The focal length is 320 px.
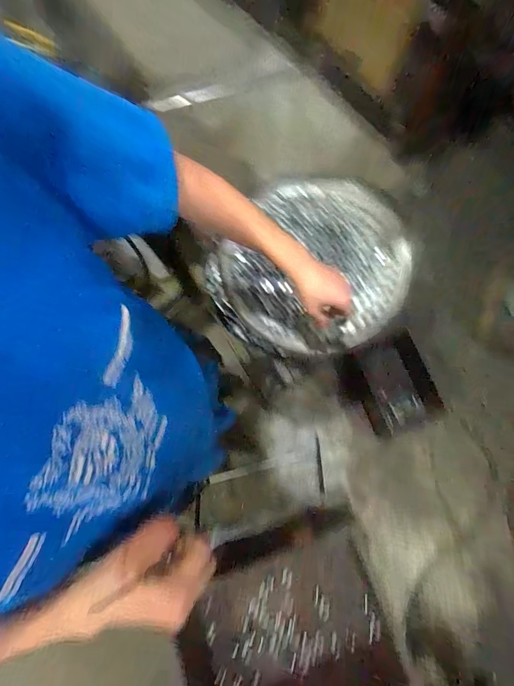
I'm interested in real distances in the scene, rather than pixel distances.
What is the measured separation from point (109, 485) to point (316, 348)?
0.440 m

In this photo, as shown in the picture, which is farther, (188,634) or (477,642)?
(477,642)

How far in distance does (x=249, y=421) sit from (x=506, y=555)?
102.8 cm

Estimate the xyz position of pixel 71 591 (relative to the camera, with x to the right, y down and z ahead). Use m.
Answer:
(-0.154, 0.205, 0.275)

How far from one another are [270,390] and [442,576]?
88.5cm

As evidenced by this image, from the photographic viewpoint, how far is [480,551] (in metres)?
1.188

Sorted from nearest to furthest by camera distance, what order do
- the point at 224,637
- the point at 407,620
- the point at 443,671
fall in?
the point at 224,637
the point at 443,671
the point at 407,620

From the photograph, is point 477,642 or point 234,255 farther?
point 477,642

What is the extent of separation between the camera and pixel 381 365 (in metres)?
1.236

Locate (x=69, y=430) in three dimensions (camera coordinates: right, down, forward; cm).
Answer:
(-12.7, 5.7, 22.1)

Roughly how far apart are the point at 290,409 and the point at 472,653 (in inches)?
36.27

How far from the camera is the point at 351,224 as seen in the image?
661mm

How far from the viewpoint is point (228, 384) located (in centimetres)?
131.9

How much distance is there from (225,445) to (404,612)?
0.856 meters

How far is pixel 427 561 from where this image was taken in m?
1.208

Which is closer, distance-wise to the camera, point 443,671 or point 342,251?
point 342,251

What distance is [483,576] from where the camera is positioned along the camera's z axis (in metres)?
1.136

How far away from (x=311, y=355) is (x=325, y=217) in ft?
0.954

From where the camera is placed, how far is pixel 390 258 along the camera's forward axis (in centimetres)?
62.9

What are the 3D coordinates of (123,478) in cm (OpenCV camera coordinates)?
(-11.1, 11.1, 27.3)

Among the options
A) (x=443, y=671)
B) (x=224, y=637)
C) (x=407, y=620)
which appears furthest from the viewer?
(x=407, y=620)

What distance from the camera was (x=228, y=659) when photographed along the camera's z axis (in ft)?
1.976

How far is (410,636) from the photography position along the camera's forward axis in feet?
3.645
